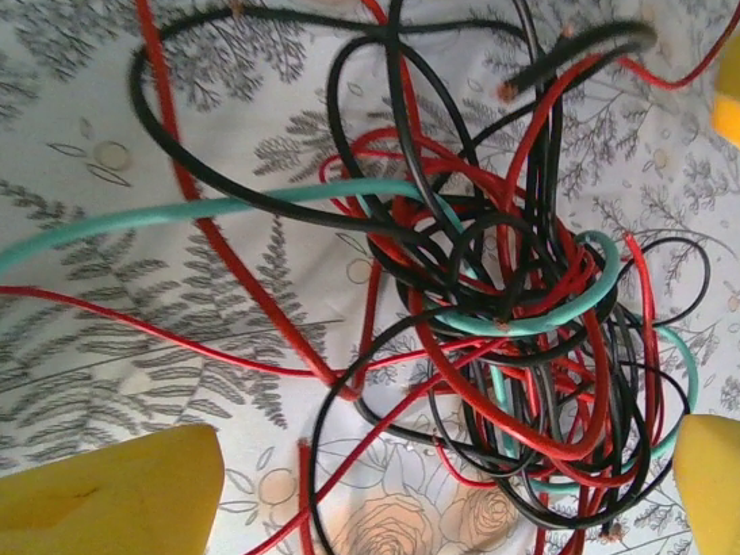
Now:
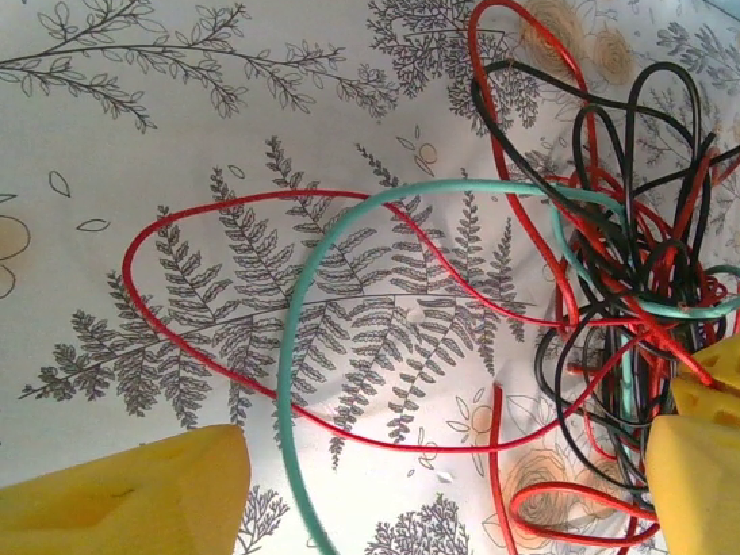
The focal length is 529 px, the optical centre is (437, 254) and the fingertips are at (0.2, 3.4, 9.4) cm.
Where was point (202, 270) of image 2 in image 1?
out of view
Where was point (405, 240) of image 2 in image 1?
[94, 287]
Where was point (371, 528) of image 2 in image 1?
out of view
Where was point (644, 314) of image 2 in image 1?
[462, 333]
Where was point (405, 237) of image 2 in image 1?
[94, 283]
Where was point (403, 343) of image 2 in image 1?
[120, 425]
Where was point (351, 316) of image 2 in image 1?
[15, 414]
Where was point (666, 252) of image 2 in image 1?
[485, 236]
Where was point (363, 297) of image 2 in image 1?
[32, 382]
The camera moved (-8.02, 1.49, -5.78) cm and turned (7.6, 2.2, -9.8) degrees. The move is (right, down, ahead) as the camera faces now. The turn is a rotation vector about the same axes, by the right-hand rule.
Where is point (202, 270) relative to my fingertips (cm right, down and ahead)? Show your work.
In image 1: out of view, so can't triangulate
Estimated depth ~ 14.5 cm
Right of the camera = (x - centre x) * depth / focal length = (202 - 437) * 14.5 / 529 = -6.4 cm
Down from the camera = (y - centre y) * depth / focal length = (270 - 254) * 14.5 / 529 = 0.4 cm
From the fingertips = (right, down, depth) - fingertips = (-6.4, 0.4, 14.5) - (0.2, 3.4, 9.4) = (-6.6, -3.0, 5.1) cm
Between the fingers? no
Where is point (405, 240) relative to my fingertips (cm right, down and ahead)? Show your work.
In image 1: (94, 287)
Lens distortion: small
Corrected for the turn = (94, 287) rotated by (-7.6, -2.2, 9.8) degrees = (54, 297)
Shift in x = 54 - 405 = -351 px
Pixels from centre = 54 - 437 = -383 px
Depth = (focal length * move right - pixels from centre * move ahead) / shift = (529 * (-8.02) - (-383) * (-5.78)) / (-351) = (-4242.58 - 2213.74) / (-351) = -6456.32 / (-351) = 18.4 cm
Right of the camera = (x - centre x) * depth / focal length = (405 - 437) * 18.4 / 529 = -1.1 cm
Down from the camera = (y - centre y) * depth / focal length = (240 - 254) * 18.4 / 529 = -0.5 cm
From the fingertips = (right, down, depth) - fingertips = (-1.1, -0.5, 18.4) - (0.2, 3.4, 9.4) = (-1.3, -3.9, 9.0) cm
Between the fingers? no
